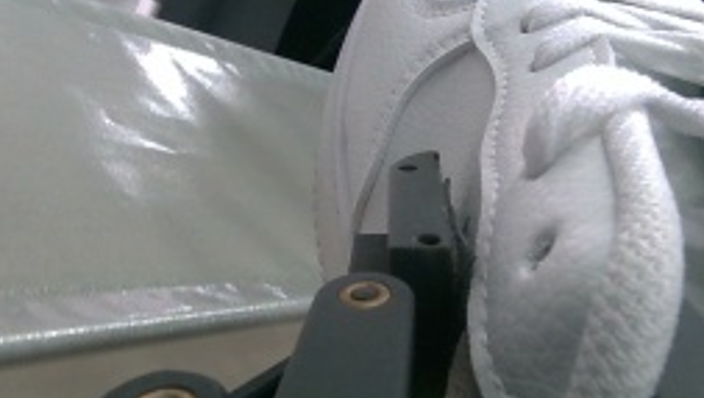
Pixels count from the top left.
Of the spot at (505,9) and the spot at (574,379), the one with the larger depth is the spot at (505,9).
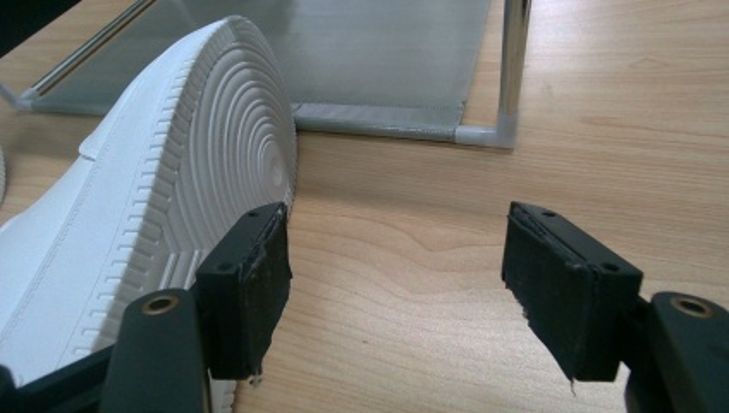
Of the spot at (428,298) and the ribbed sole @ (198,172), the one with the larger depth is the spot at (428,298).
